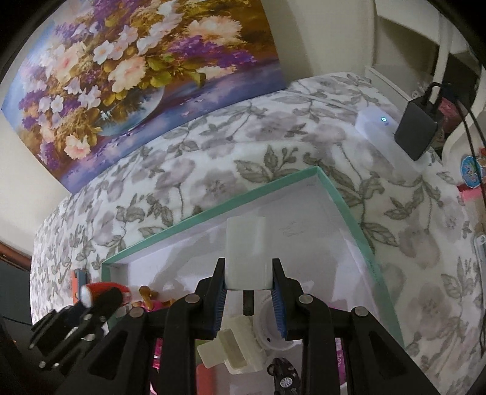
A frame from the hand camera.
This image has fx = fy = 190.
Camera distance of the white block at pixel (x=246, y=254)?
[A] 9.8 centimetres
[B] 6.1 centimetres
A
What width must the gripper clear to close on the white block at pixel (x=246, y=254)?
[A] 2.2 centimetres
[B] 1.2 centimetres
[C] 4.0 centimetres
A
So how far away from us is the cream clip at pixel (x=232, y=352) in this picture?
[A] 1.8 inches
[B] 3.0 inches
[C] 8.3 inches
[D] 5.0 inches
D
